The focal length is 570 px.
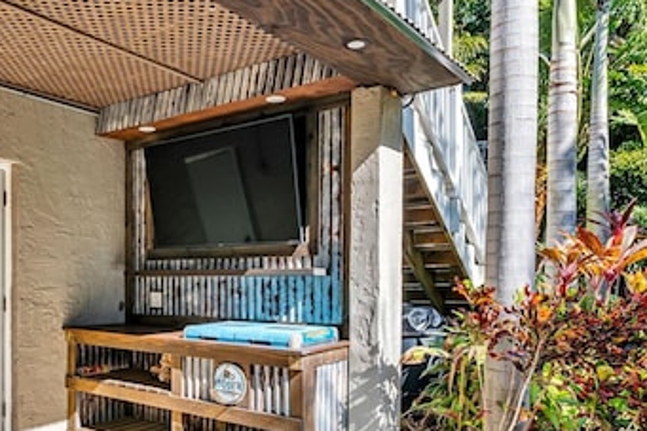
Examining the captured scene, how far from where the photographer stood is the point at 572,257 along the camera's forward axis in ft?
10.4

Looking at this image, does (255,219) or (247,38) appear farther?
(255,219)

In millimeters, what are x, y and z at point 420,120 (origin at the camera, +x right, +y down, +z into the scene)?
(659, -655, 4318)

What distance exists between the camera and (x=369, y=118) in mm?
3608

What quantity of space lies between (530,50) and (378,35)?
108 centimetres

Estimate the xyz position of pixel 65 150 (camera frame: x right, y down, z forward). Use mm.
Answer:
(-2104, -524, 4498)

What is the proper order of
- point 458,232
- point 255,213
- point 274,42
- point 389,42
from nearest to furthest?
point 389,42 → point 274,42 → point 255,213 → point 458,232

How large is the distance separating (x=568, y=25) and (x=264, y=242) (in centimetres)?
325

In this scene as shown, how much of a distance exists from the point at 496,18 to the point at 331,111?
1.09m

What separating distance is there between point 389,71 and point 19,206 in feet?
9.36

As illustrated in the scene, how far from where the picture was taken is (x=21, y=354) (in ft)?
13.1

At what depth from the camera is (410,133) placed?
4125mm

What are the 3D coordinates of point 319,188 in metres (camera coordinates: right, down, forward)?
(-0.05, -0.17, 3.98)

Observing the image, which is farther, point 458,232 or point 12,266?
point 458,232

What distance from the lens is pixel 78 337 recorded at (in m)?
4.22

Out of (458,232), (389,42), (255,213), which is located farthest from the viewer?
(458,232)

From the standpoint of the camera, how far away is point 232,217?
4294 mm

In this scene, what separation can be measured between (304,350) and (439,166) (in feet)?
6.91

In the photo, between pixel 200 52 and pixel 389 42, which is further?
pixel 200 52

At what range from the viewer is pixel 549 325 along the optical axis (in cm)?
303

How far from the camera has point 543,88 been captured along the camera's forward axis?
32.7ft

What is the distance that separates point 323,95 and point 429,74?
795 millimetres

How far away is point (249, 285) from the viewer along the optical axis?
4.23 metres
